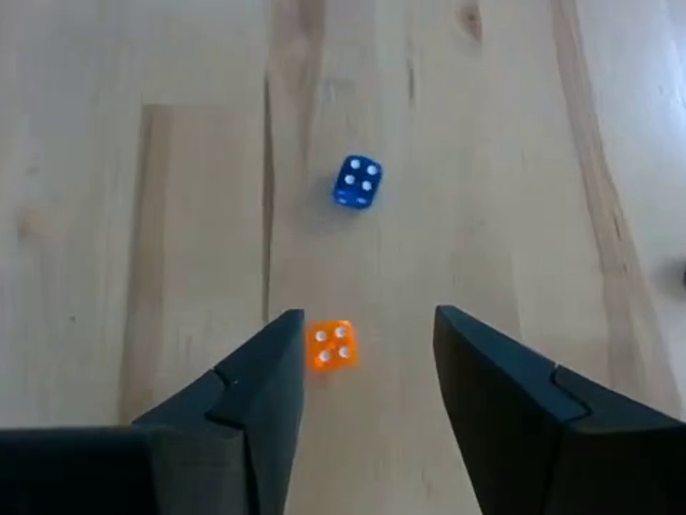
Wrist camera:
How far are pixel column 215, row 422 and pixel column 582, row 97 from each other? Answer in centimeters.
19.2 cm

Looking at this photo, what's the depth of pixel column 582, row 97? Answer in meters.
0.188 m

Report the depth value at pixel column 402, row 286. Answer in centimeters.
16.0 cm

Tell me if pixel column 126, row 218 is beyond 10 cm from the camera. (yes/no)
Yes

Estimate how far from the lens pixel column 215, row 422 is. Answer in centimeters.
5.9 cm

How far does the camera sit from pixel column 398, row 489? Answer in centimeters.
14.4 cm

